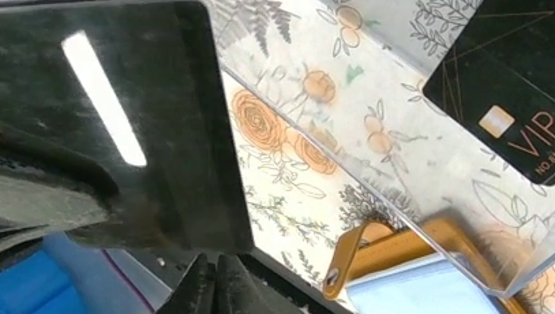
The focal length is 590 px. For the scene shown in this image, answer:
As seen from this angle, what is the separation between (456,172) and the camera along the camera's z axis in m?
0.259

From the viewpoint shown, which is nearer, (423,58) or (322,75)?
(423,58)

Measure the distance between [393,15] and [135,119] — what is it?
14.1 centimetres

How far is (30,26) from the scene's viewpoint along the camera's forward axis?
0.107 metres

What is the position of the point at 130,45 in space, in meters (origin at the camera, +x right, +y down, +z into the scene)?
(-0.028, -0.021, 0.111)

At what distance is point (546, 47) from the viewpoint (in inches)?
7.44

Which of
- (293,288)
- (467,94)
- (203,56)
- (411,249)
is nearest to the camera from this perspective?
(203,56)

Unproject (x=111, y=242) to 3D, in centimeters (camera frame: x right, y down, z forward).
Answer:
(-4.8, 2.4, 16.4)

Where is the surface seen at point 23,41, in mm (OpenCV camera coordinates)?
(-49, -22, 110)

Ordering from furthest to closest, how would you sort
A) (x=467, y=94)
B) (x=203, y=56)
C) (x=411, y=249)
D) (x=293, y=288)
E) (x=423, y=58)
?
1. (x=293, y=288)
2. (x=411, y=249)
3. (x=423, y=58)
4. (x=467, y=94)
5. (x=203, y=56)

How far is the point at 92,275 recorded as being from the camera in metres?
0.768

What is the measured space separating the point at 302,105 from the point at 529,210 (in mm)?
116

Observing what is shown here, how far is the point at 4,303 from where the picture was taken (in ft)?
2.643

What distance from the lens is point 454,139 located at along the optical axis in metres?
0.249

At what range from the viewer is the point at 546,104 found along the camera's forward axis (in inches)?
7.82

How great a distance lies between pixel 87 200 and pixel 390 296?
0.213 meters

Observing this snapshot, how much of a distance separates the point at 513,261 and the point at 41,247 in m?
0.775

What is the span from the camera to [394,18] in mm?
238

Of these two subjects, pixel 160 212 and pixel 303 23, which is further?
pixel 303 23

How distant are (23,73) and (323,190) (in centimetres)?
22.6

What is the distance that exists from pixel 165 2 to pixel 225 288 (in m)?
0.054

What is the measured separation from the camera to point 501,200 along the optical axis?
0.250 metres

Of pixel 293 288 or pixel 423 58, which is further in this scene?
pixel 293 288
